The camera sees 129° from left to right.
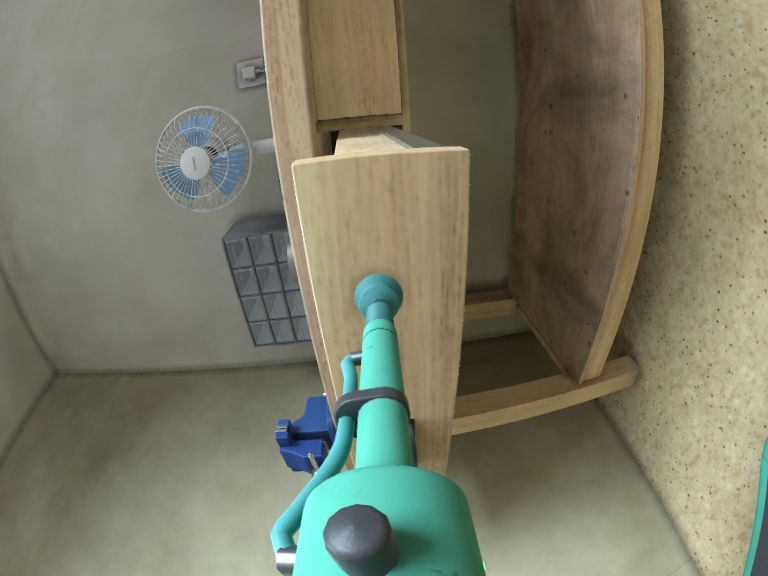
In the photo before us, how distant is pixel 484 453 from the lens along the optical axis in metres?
0.93

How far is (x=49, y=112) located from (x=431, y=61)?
4.538 feet

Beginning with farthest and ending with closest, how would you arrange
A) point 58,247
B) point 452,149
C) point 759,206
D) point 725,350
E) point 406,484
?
point 58,247 > point 725,350 > point 759,206 > point 452,149 > point 406,484

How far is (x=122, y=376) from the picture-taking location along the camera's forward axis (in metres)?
1.27

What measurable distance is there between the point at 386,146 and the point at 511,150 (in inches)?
35.99

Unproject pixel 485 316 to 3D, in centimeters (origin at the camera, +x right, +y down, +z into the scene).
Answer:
(37.3, 10.5, 121.7)

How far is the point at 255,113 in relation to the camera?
2.894 feet

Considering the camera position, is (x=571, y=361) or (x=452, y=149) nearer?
(x=452, y=149)

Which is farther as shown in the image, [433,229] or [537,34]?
[537,34]

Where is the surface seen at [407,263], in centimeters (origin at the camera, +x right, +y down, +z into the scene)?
(1.7, -1.8, 25.0)

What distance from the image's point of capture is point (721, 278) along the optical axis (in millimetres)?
502

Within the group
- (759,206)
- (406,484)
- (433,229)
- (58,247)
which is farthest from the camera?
(58,247)

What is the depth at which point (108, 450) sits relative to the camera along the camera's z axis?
2.978 feet

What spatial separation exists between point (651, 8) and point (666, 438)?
3.466 feet

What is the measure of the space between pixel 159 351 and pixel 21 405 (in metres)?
0.95

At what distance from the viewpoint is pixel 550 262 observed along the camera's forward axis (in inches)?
35.58

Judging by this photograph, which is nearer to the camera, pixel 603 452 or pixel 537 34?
pixel 537 34

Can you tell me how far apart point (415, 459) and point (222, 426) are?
1002 millimetres

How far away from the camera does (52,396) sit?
110.6cm

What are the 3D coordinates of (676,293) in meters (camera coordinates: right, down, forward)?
(0.755, 0.014, 0.656)

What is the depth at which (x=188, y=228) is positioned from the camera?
3.368ft

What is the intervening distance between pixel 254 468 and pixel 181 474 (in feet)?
0.88

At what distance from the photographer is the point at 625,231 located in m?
0.58
